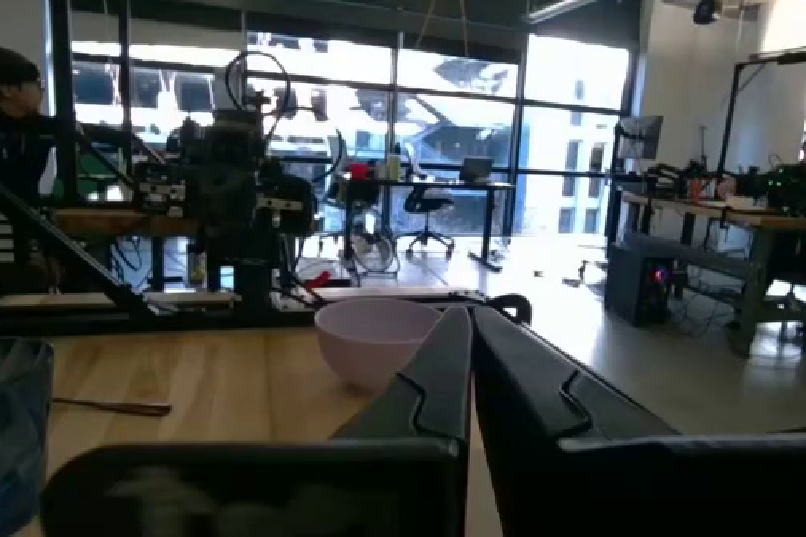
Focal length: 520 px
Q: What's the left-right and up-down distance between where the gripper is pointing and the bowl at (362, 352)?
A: Left by 8.2 centimetres and down by 22.8 centimetres
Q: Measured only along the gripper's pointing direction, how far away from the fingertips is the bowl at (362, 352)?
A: 35.7 centimetres
